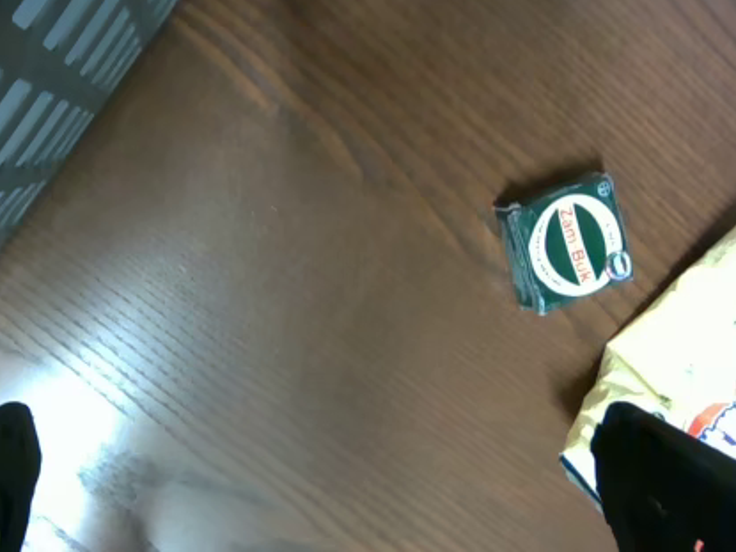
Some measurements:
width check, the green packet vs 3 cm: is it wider yes
